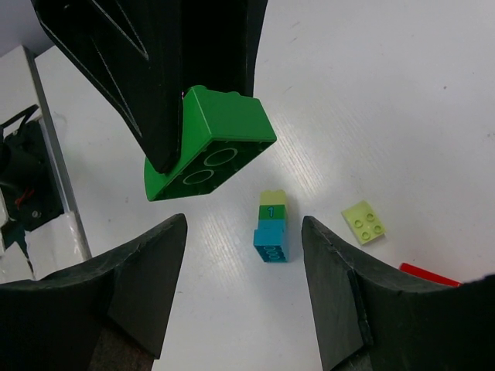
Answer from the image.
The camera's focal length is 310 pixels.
Operator: Numbering the items starting from the image's right edge, which gets number 1, the green lego at [363, 220] or the green brick at [268, 212]?
Robot: The green lego.
Operator: Between the green lego at [363, 220] and the green brick at [268, 212], which would min() with key set to pixel x return, the green lego at [363, 220] or the green brick at [268, 212]?
Robot: The green brick.
